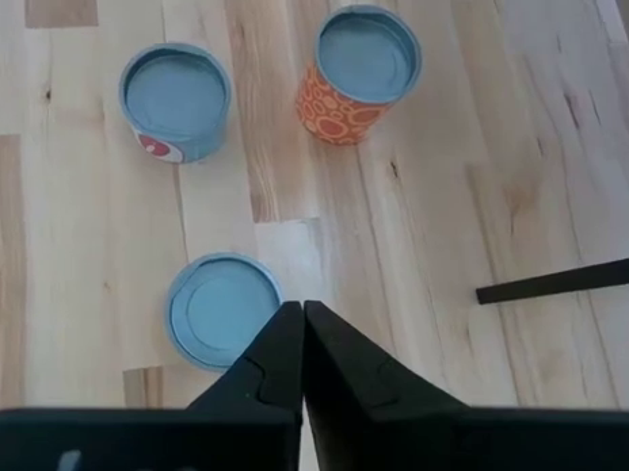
Would moving the gripper leftward in the image take it from the salmon can at column 361, row 75 toward the blue-topped can at column 175, row 83?
Yes.
Between saying the blue-topped can at column 175, row 83 is on the photo's right and saying it is on the photo's left, which is accurate, the first or the second?
The second.
